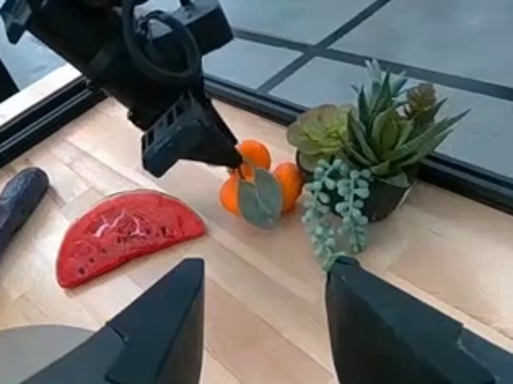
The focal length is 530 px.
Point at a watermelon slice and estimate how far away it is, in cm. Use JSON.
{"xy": [142, 220], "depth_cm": 51.3}
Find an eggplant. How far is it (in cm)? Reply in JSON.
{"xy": [26, 187], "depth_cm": 62.6}
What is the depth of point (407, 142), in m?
0.403
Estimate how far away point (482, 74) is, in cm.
200.9
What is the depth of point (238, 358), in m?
0.404
